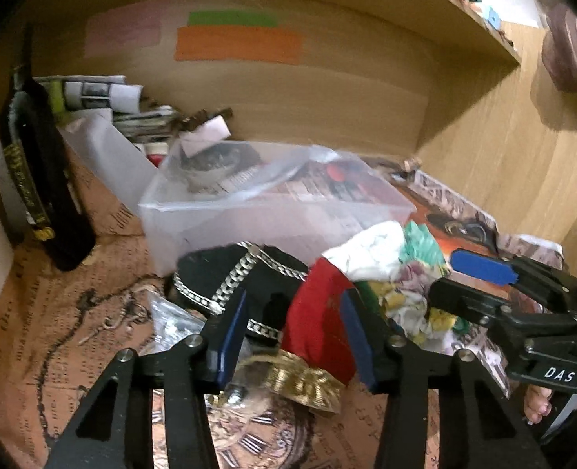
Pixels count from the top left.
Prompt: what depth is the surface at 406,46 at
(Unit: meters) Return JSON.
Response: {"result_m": 0.333}

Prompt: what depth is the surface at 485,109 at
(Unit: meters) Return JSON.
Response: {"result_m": 0.289}

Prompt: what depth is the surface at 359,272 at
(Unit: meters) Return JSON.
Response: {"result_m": 0.188}

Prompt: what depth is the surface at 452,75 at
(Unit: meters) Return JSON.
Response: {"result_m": 0.335}

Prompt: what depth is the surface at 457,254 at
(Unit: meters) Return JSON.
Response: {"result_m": 0.153}

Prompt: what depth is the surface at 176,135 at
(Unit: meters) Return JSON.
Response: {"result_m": 0.293}

